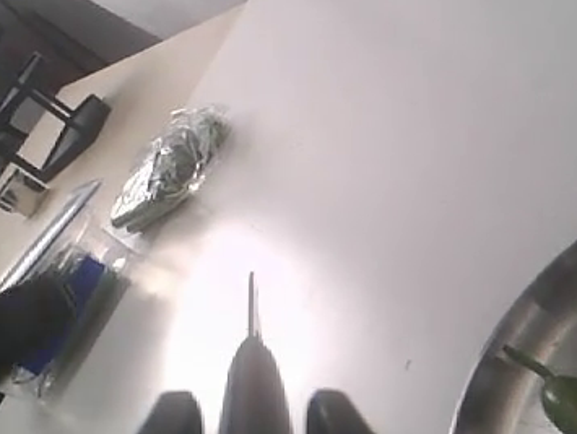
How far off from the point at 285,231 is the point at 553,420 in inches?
15.40

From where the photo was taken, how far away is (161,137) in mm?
975

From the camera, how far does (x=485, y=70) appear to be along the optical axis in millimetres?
626

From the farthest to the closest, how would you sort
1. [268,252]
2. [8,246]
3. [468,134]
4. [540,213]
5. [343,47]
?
1. [8,246]
2. [343,47]
3. [268,252]
4. [468,134]
5. [540,213]

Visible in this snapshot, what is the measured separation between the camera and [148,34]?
239.8 cm

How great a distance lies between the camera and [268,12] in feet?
3.837

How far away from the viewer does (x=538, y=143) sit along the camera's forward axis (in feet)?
1.730

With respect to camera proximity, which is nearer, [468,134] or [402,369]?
[402,369]

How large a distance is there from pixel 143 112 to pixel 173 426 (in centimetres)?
138.7

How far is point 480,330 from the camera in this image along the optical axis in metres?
0.472

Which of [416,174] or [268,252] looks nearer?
[416,174]

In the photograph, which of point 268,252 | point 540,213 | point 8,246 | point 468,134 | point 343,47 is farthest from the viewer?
point 8,246

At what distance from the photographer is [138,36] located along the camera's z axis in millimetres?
2422

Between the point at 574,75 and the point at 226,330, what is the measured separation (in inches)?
13.92

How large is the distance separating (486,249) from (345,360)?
0.405 ft

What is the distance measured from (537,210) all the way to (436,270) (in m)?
0.076

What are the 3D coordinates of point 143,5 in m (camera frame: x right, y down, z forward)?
(-0.408, -0.593, 2.262)

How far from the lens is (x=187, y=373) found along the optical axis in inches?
28.62

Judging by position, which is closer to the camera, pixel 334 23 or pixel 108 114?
pixel 334 23

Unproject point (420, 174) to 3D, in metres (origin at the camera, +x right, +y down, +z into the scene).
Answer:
(0.099, -0.032, 0.615)

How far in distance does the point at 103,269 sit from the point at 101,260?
1.0 cm

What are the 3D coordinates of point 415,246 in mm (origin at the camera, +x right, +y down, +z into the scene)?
(88, 21, 566)

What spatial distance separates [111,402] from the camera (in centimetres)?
82.3
